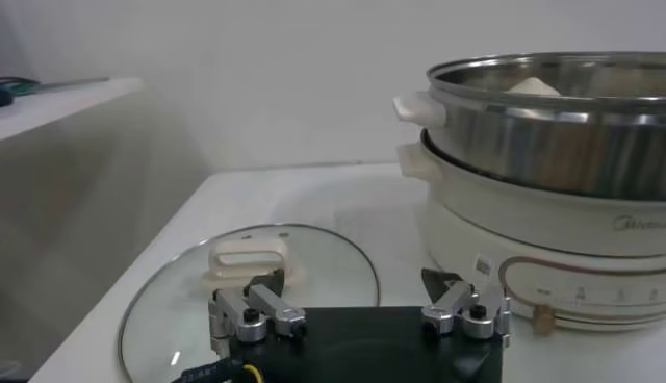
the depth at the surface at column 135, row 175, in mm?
756 mm.
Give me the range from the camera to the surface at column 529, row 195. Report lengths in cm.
27 cm.
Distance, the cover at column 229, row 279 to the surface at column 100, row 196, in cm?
59 cm.
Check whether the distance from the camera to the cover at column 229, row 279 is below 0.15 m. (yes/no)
No.
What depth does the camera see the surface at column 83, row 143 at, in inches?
29 in.
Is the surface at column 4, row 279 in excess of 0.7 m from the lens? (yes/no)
Yes.
